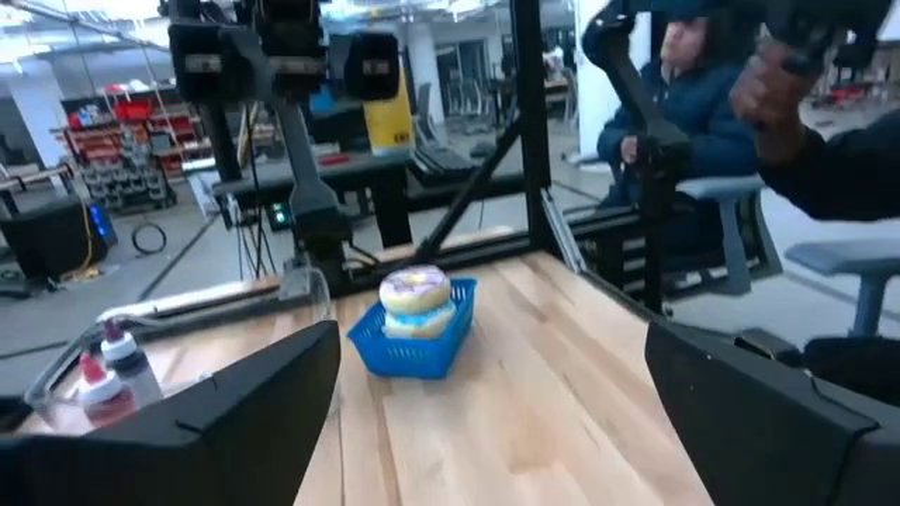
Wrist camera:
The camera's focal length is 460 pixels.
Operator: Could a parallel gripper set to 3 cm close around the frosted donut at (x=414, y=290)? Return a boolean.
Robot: false
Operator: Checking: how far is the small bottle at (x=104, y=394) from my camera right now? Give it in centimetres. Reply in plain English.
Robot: Looking through the camera, the small bottle at (x=104, y=394) is about 38.3 cm away.
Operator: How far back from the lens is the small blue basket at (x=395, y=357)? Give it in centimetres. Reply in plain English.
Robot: Measured from the camera, the small blue basket at (x=395, y=357) is 48.7 cm away.
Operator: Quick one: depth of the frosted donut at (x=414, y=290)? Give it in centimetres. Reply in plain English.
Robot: The z-distance from the camera to the frosted donut at (x=414, y=290) is 49.7 cm.
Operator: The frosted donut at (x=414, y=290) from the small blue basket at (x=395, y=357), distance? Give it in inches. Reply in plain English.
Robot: The estimated distance from the small blue basket at (x=395, y=357) to the frosted donut at (x=414, y=290) is 2.9 in.
